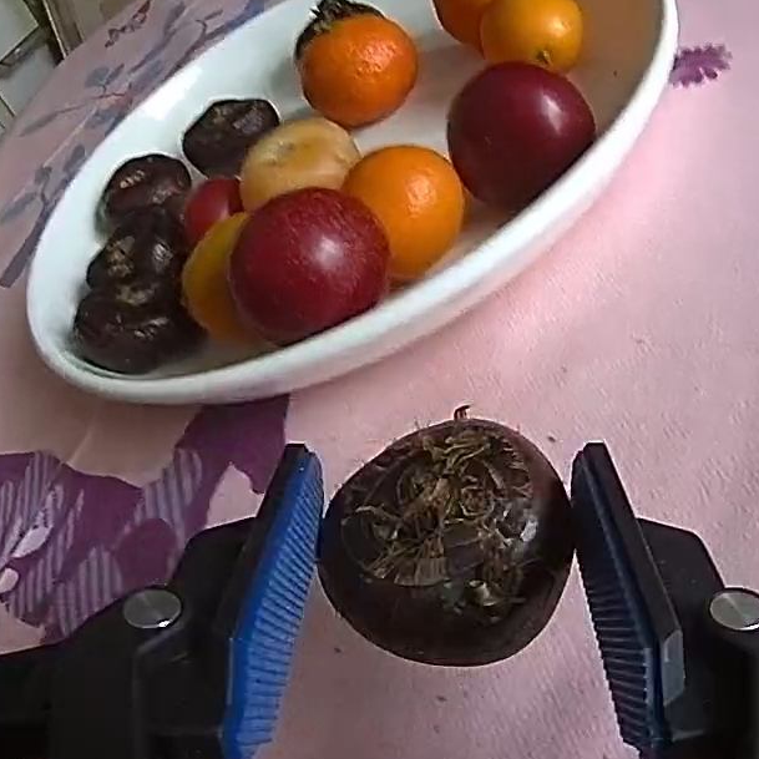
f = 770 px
Q1. Towing the dark brown fruit at (x=446, y=550) and the red fruit at (x=308, y=262) away from the lens together, is the red fruit at (x=308, y=262) the trailing one? Answer in JSON.
A1. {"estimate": "no"}

Q2. If you slide a sheet of paper down over the printed photo from its top edge, which of the dark brown fruit at (x=446, y=550) or the red fruit at (x=308, y=262) gets hidden first? Answer in JSON.
A2. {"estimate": "the red fruit"}

Q3. Suppose the picture is reflected across a vertical line. Would the red fruit at (x=308, y=262) then sit to the left or right of the dark brown fruit at (x=446, y=550)? Answer in JSON.
A3. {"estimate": "right"}

Q4. To crop the dark brown fruit at (x=446, y=550) out of the photo while keeping the red fruit at (x=308, y=262), which edge should you trim from: bottom or top? Answer in JSON.
A4. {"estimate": "bottom"}

Q5. Does the dark brown fruit at (x=446, y=550) fail to be nearer the lens than the red fruit at (x=308, y=262)? Answer in JSON.
A5. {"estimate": "no"}

